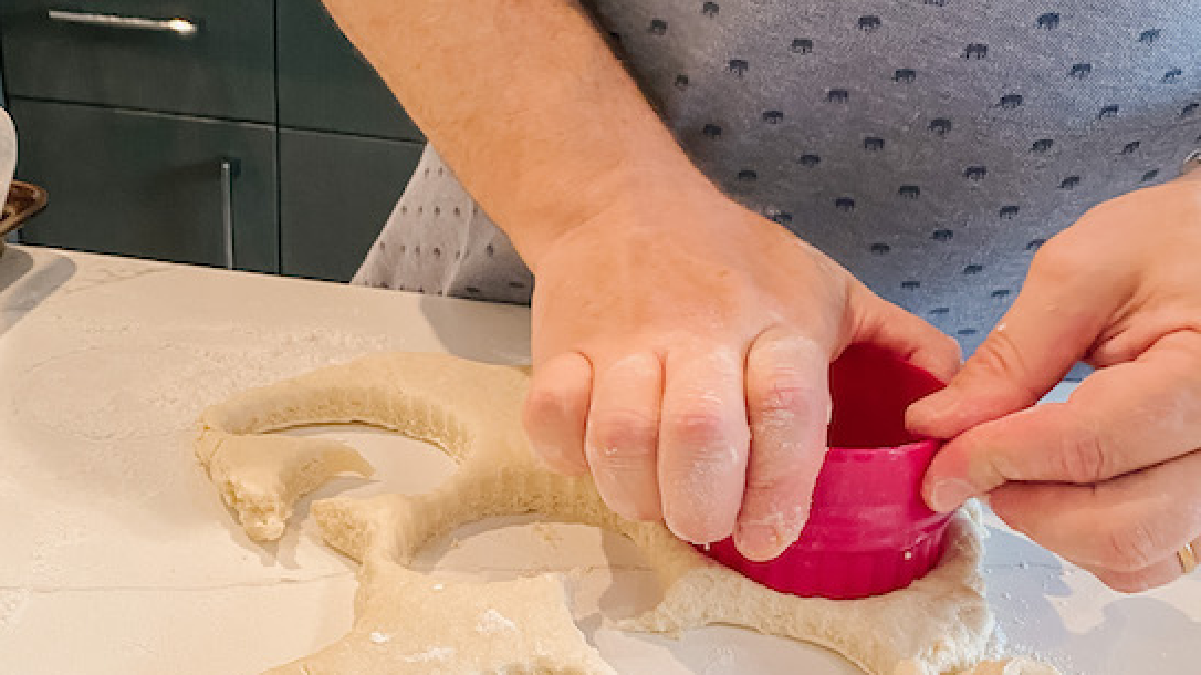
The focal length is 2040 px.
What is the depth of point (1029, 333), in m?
0.582
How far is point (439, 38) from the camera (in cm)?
63.7
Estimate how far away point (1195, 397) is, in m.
0.544
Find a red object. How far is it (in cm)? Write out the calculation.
Pixel: (861, 492)
Edges: (830, 596), (903, 359)
Size in pixels = √((903 - 830)² + (596 - 359)²) = 248 px
Actual size ≈ 7.3 cm
Distance from the camera = focal length × actual size / size in pixels = 2040 × 7.3 / 248 = 60.0 cm
